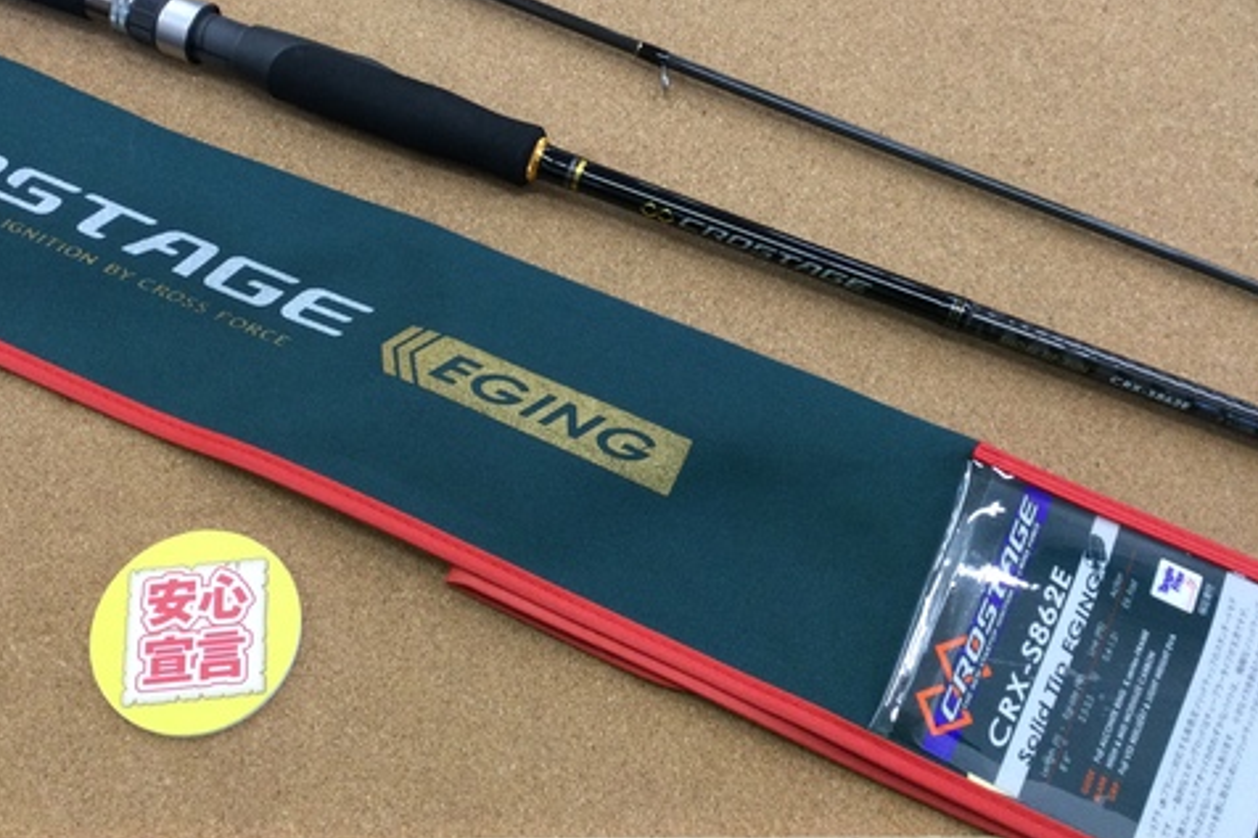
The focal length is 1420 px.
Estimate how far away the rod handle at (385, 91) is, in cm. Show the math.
Endpoints: (193, 33), (535, 159)
True size ≈ 12.7 cm
Apparent size = √((535 − 193)² + (159 − 33)²) = 364 px
Depth = focal length × true size / apparent size = 1420 × 12.7 / 364 = 49.5 cm
